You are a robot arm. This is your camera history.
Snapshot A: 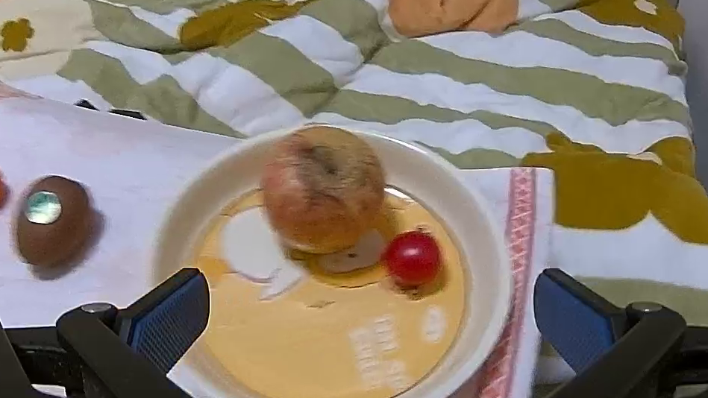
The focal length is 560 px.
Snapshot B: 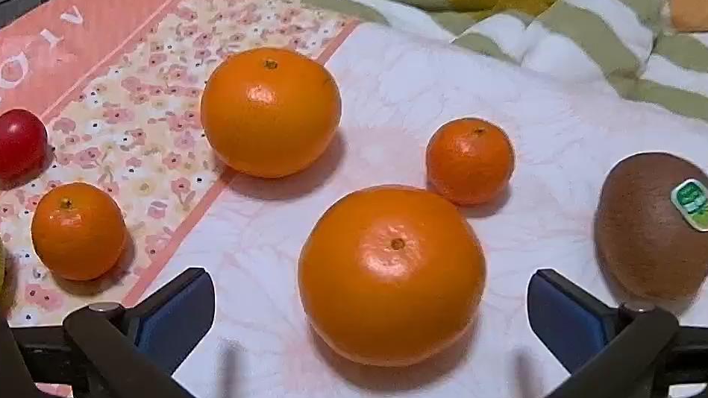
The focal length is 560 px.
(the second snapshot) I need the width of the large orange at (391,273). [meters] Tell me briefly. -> roughly 0.057 meters
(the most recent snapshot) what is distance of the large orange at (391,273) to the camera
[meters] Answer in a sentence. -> It's roughly 0.154 meters from the lens.
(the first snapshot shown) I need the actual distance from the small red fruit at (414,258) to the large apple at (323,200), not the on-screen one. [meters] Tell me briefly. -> Around 0.061 meters, point to point.
